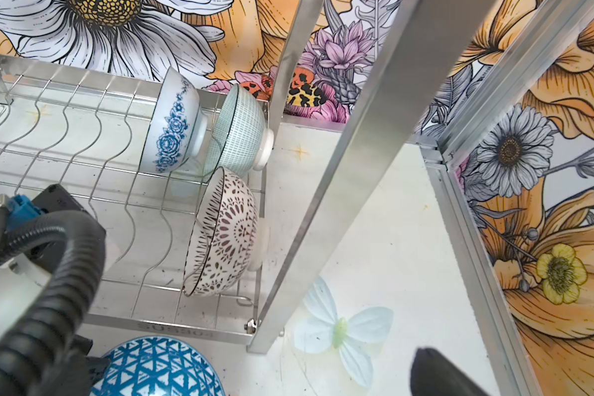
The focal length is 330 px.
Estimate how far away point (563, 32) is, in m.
0.408
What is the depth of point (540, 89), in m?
0.445
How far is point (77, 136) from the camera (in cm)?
45.9
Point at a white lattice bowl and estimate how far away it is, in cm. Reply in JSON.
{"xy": [224, 228], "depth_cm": 26.1}
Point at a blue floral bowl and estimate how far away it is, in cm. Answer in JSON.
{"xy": [177, 127], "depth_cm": 34.2}
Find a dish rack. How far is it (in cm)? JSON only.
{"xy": [58, 125], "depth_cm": 46.7}
